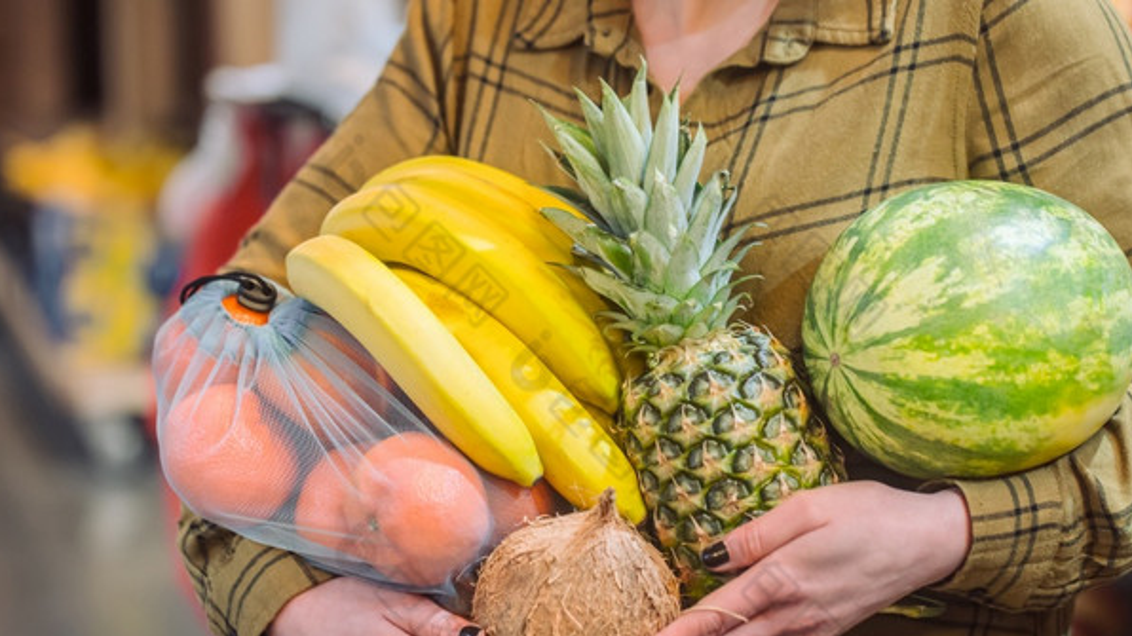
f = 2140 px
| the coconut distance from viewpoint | 1.17 m. |
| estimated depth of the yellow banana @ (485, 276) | 1.26 m. |
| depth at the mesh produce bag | 1.23 m. |
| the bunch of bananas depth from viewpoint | 1.25 m. |
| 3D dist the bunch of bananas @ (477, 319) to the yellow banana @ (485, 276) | 0.03 m. |
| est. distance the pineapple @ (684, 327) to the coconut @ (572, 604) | 0.18 m. |
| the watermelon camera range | 1.18 m. |
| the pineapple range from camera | 1.24 m. |
